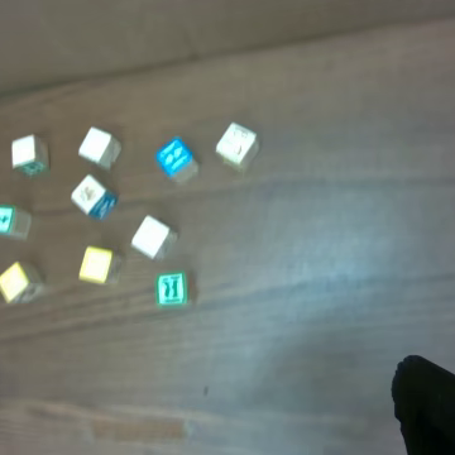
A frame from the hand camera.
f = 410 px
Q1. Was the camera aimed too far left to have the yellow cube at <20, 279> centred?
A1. no

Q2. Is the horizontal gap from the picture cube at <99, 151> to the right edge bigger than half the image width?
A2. yes

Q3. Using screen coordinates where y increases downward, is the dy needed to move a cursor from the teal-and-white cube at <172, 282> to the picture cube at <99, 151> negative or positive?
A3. negative

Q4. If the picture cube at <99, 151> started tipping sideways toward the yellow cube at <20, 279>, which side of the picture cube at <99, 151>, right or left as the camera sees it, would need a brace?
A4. left

